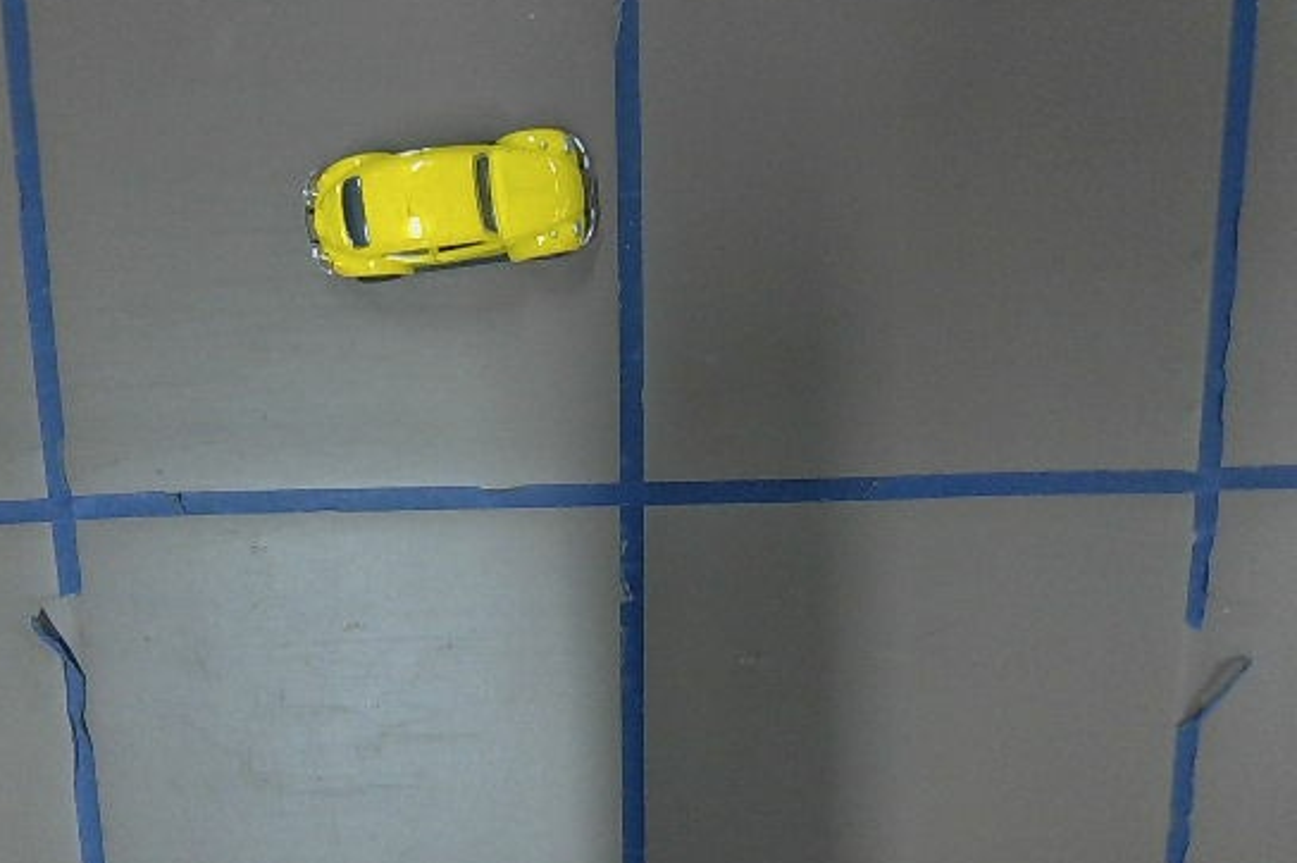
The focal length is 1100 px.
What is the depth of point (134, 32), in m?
0.435
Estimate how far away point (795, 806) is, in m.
0.489
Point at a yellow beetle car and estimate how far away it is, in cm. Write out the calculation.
Location: (387, 213)
Opposite edges: (307, 226), (595, 185)
Apparent size = √((595 - 307)² + (226 - 185)²) = 291 px
Actual size ≈ 11.4 cm
Depth = focal length × actual size / apparent size = 1100 × 11.4 / 291 = 43.1 cm
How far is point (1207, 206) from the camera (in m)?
0.444
